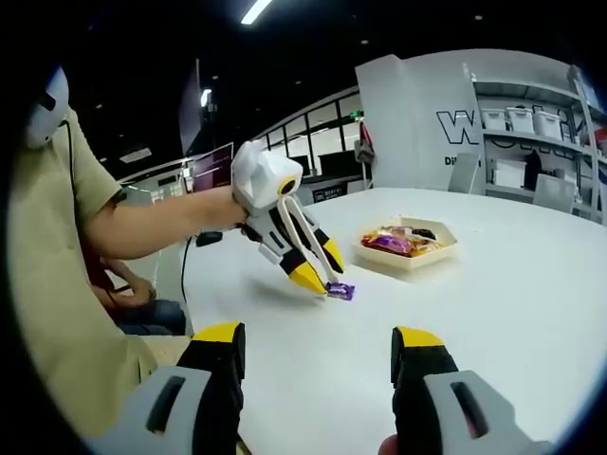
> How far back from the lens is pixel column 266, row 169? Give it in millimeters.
Roughly 204 millimeters
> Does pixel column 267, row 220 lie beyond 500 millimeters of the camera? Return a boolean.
False
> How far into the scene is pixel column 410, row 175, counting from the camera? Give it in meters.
Roughly 2.38 meters
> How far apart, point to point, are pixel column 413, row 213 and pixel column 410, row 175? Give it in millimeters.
Roughly 2172 millimeters
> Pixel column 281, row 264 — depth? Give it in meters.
Roughly 0.24 meters
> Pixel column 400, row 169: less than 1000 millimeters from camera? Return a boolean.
False
